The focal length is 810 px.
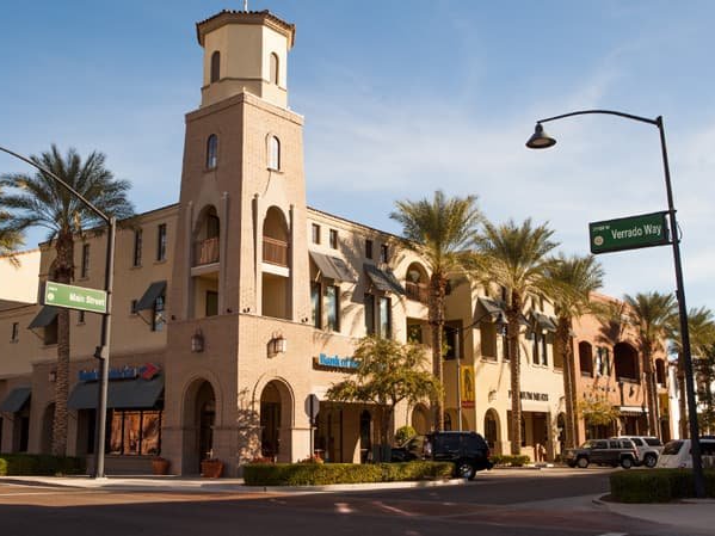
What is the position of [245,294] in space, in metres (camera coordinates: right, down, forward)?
(-4.27, 1.00, 30.82)

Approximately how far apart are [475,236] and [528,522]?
26.4 metres

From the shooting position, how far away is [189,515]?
16.1 metres

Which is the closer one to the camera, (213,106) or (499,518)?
(499,518)

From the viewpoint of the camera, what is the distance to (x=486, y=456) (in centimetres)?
3141

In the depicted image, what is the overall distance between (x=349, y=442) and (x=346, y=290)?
6.97m

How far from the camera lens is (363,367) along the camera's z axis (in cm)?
3256

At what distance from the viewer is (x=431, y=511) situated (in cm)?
1783

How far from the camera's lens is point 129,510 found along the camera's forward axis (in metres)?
16.8

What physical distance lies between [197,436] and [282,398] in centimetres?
369

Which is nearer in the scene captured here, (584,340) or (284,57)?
(284,57)

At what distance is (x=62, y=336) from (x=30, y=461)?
555cm

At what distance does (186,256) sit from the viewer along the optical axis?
3293 cm

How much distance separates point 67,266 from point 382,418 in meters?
15.1

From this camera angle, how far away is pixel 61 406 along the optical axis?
111 feet

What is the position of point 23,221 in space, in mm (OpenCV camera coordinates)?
(-14596, -2035, 34880)

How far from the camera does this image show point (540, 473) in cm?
3818

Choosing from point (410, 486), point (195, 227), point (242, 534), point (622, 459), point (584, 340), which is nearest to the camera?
point (242, 534)

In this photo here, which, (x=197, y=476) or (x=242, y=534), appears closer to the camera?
(x=242, y=534)

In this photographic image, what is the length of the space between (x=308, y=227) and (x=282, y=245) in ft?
11.3

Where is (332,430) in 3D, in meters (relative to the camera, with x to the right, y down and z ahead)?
(-1.15, 7.41, 37.18)

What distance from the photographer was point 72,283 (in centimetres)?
3702

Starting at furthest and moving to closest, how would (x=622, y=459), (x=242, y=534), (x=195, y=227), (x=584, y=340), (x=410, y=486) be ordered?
1. (x=584, y=340)
2. (x=622, y=459)
3. (x=195, y=227)
4. (x=410, y=486)
5. (x=242, y=534)
